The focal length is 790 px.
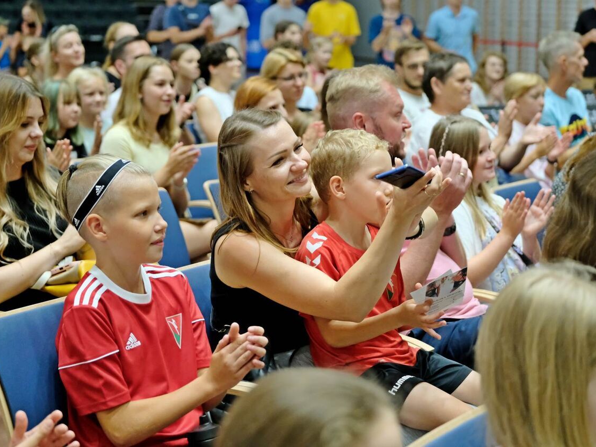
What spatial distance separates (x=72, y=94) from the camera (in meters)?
4.69

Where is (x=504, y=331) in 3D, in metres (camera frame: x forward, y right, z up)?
(1.34, 0.35, -0.18)

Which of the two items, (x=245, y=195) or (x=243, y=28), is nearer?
(x=245, y=195)

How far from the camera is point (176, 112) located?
4869 millimetres

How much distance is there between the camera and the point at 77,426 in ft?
6.44

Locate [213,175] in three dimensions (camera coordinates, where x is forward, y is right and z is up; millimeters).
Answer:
(4483, -479, 272)

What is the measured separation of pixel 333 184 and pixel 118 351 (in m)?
0.78

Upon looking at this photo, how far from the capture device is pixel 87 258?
2851 mm

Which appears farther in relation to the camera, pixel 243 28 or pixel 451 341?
pixel 243 28

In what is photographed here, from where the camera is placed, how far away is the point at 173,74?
4553 millimetres

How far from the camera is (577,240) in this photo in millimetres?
2104

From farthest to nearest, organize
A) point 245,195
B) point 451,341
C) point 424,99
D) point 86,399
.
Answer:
point 424,99 > point 451,341 > point 245,195 > point 86,399

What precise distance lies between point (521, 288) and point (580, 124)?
493cm

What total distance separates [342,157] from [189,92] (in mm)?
4549

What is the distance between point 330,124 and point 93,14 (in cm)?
919

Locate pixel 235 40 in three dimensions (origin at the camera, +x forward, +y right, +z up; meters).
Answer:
(9.56, -0.75, 2.21)

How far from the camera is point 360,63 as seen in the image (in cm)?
1241

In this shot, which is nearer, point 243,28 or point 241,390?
point 241,390

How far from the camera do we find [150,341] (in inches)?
77.6

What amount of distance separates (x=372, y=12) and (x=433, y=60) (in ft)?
24.8

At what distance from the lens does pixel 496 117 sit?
6.47m

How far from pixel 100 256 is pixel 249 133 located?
0.53 meters

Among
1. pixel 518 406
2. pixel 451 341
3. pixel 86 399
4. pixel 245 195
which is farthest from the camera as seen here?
pixel 451 341
